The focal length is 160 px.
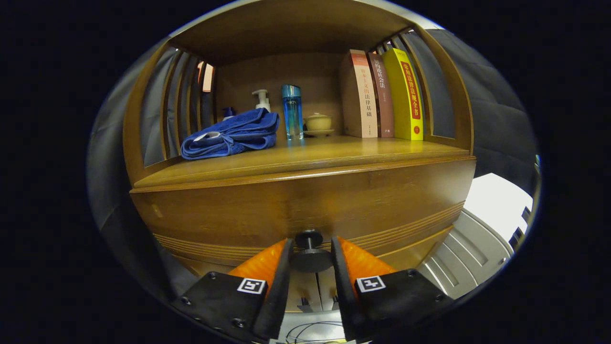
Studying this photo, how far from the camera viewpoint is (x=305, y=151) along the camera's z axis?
194 mm

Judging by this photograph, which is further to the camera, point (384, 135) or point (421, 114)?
point (384, 135)

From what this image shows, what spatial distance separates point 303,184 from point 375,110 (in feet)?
0.990

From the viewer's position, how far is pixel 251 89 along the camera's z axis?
419 millimetres

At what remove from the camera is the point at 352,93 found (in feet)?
1.088

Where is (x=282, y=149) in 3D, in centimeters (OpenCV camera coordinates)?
(-4.1, -5.0, 23.0)

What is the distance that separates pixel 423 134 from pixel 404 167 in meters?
0.233

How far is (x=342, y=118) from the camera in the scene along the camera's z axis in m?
0.482

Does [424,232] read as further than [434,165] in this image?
Yes

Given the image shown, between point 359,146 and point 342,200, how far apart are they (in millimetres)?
103

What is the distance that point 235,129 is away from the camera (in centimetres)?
24.3

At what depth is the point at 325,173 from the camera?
0.135 metres

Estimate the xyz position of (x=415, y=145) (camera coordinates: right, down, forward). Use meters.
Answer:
(0.164, -0.058, 0.198)

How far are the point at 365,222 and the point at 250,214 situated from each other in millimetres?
119

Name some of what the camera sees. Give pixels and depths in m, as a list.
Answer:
- white pump bottle (261, 99): 0.413 m
- folded blue towel (231, 136): 0.225 m
- blue bottle (291, 111): 0.416 m
- small lidded cup (318, 122): 0.398 m

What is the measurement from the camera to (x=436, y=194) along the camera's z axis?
0.523ft

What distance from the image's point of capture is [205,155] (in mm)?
241

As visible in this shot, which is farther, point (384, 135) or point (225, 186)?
point (384, 135)
